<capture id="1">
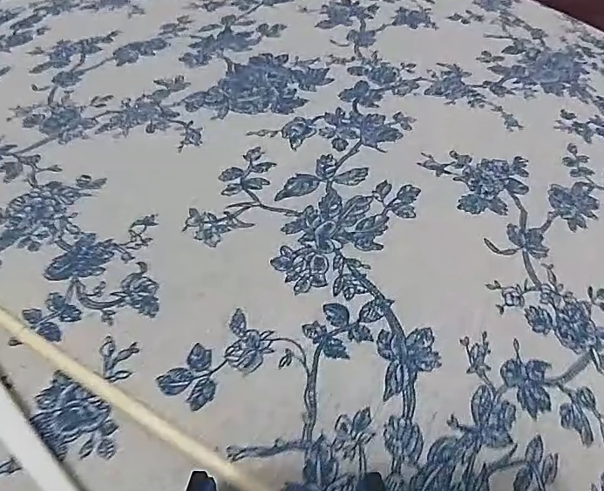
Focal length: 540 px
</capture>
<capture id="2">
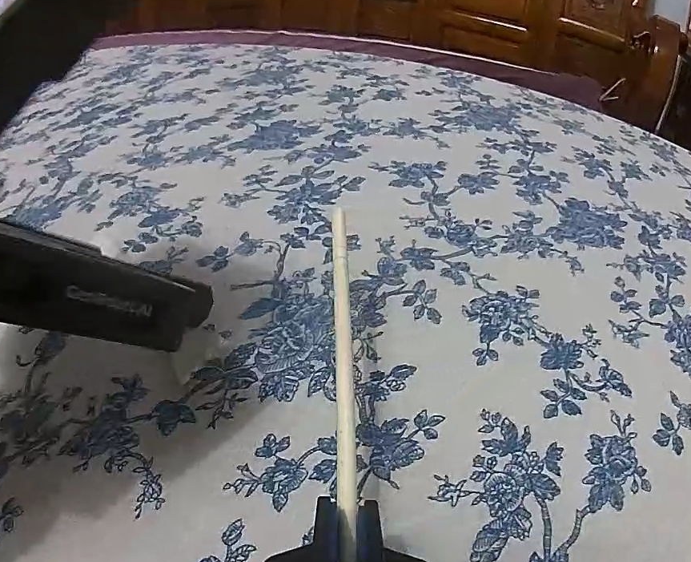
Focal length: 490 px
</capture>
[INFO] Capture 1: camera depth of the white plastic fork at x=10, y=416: 12.9 cm
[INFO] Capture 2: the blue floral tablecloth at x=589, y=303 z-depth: 23.3 cm
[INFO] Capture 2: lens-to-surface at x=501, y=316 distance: 22.0 cm
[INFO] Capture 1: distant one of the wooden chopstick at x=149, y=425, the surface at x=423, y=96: the surface at x=423, y=96
